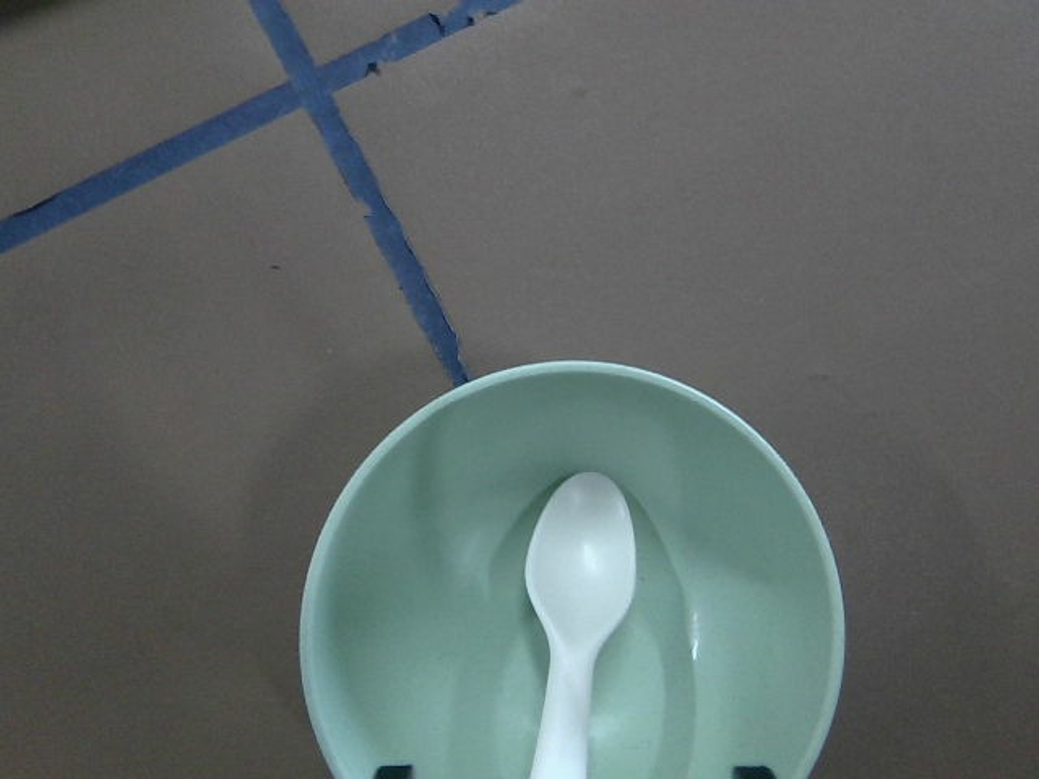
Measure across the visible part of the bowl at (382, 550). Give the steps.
True span ~ 13.5 cm
Edge pixels: (309, 570), (836, 570)
Span in the image = 836 - 309 = 527 px
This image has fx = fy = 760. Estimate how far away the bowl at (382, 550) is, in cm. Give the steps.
Depth = focal length * true span / span in the image = 760 * 13.5 / 527 = 19.5 cm
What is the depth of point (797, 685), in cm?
20.0
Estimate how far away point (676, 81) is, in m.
0.257
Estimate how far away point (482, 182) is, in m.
0.250
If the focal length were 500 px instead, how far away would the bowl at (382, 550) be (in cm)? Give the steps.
Depth = focal length * true span / span in the image = 500 * 13.5 / 527 = 12.8 cm
